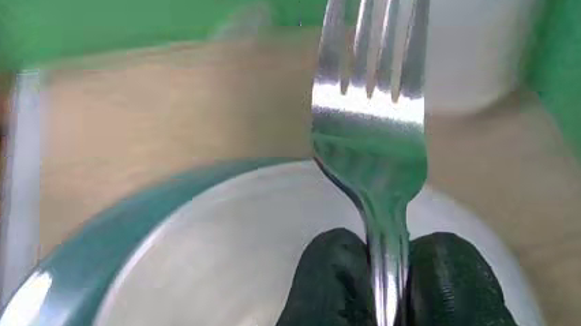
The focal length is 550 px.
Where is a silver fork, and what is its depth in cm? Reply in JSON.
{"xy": [367, 116], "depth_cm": 11.7}
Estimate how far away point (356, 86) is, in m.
0.12
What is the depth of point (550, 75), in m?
0.33
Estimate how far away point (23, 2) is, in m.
0.34
